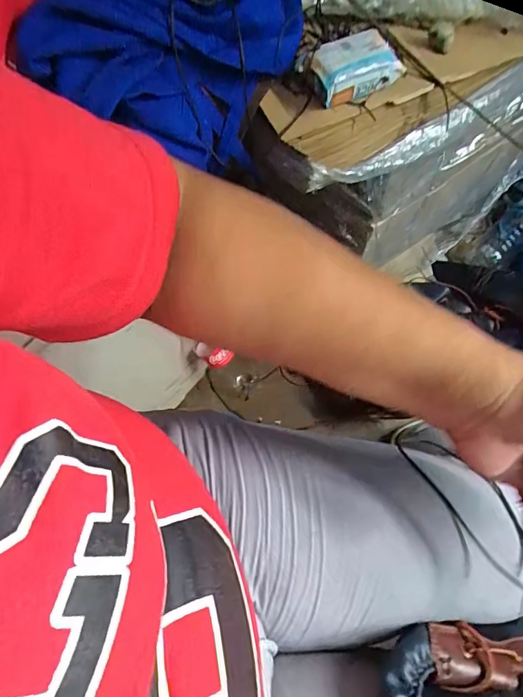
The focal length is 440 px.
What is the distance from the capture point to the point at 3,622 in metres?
0.106

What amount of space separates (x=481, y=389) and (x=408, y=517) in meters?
0.115

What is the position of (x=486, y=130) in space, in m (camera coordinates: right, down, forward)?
(0.252, -0.245, 0.496)

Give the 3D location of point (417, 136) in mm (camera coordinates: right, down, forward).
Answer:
(163, -221, 462)

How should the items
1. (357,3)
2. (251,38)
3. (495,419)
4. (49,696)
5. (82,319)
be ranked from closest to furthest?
(49,696) → (82,319) → (495,419) → (251,38) → (357,3)

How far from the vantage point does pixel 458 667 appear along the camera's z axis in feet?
0.929

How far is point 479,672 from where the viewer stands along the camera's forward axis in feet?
0.927

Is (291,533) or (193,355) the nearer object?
(291,533)

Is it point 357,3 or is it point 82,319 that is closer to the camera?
point 82,319

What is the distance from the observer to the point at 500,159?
62.6cm

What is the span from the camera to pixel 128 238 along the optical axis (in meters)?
0.189

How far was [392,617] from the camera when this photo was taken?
0.297m

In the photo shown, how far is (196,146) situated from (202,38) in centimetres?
9.9

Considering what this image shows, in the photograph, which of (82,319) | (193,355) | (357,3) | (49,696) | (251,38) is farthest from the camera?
(193,355)

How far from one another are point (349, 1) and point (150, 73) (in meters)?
0.225

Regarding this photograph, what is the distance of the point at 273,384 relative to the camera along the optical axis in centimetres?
79.2

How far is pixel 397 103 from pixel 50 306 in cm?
40.5

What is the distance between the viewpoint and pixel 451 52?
17.35 inches

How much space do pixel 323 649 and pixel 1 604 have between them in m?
0.289

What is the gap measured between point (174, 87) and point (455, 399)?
0.346m

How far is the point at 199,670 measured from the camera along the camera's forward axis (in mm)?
173

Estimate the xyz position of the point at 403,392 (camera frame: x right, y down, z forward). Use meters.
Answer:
(0.078, 0.024, 0.243)

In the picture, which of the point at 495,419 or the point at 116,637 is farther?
the point at 495,419
